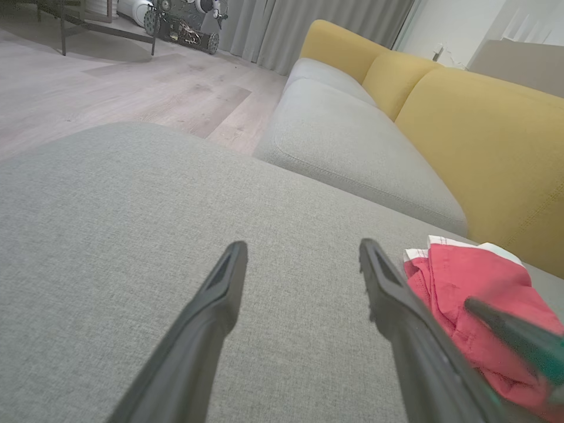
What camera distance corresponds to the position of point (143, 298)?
0.204 m

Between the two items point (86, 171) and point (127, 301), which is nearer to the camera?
point (127, 301)

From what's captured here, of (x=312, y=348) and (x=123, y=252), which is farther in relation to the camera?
(x=123, y=252)

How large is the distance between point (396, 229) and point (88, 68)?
181.8 centimetres

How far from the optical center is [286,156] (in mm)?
633

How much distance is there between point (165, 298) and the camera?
208 millimetres

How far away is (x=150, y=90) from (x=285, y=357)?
5.696 feet

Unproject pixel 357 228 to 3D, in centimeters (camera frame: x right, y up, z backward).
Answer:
(9.8, -2.2, -36.6)

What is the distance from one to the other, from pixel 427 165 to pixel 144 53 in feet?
7.145

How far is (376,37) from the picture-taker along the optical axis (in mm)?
3238

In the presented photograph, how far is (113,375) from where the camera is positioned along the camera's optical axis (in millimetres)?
163

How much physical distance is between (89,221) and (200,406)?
238mm

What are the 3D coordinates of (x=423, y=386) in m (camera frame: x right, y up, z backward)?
(0.030, -0.037, -0.056)

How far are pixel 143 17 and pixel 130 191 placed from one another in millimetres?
3252

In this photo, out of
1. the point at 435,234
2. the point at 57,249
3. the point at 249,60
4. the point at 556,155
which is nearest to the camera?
the point at 57,249

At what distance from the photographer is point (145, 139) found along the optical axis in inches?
16.04

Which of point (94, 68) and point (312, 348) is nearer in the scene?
point (312, 348)

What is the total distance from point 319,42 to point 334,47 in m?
0.143

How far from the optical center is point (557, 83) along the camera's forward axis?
0.985 metres

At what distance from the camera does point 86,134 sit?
1.267 feet

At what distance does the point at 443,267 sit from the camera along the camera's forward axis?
27.6cm

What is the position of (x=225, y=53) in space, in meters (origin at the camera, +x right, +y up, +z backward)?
(-0.629, 1.771, -3.308)

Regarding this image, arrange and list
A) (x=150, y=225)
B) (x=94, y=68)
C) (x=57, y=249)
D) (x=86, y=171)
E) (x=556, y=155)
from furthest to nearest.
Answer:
(x=94, y=68) > (x=556, y=155) > (x=86, y=171) > (x=150, y=225) > (x=57, y=249)
